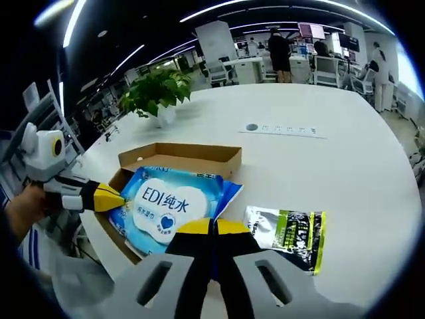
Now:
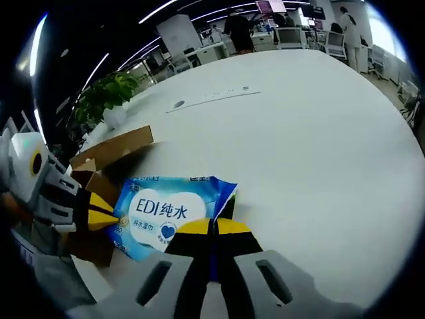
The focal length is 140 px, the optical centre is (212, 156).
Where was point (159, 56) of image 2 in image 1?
[191, 58]
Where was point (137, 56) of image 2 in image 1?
[170, 54]
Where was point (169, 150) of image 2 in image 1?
[261, 177]
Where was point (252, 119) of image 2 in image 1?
[325, 165]
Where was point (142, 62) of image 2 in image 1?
[173, 60]
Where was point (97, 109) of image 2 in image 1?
[151, 104]
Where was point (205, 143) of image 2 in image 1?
[296, 178]
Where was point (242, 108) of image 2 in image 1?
[316, 152]
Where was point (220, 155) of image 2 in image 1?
[310, 191]
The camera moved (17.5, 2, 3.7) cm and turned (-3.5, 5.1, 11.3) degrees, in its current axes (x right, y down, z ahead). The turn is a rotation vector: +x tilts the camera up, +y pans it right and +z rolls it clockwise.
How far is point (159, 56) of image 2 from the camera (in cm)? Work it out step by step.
Same point in image 1: (191, 58)
Lens distortion: too large to triangulate
Estimated depth ≈ 431.5 cm
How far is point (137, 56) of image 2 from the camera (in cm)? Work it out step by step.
Same point in image 1: (170, 54)
Lens distortion: too large to triangulate
Estimated depth ≈ 421.2 cm
